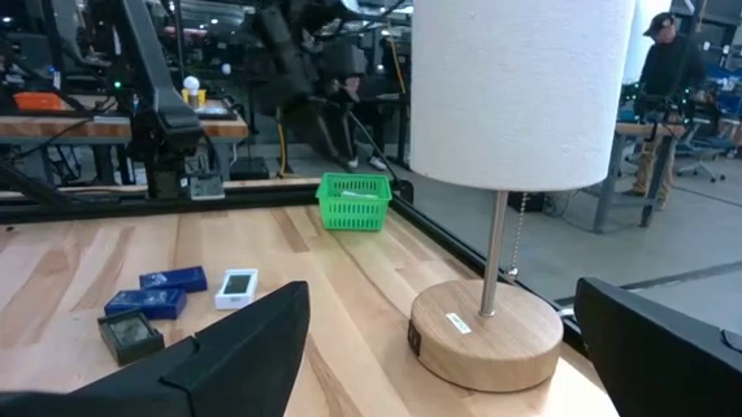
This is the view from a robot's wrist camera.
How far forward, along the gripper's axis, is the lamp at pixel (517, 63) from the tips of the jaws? ~17.7cm.
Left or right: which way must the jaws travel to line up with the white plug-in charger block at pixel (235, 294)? Left.
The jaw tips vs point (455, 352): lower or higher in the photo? Higher.
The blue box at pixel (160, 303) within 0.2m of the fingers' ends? No.
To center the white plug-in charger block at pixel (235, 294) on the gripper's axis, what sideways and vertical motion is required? Left: 19.0cm and down: 15.3cm.
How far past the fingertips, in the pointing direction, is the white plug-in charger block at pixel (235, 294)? ~28.4cm.
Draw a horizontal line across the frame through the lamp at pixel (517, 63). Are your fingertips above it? No.
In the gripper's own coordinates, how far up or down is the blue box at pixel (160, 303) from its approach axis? Down: 14.7cm.
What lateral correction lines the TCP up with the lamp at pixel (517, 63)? Right: 5.3cm.
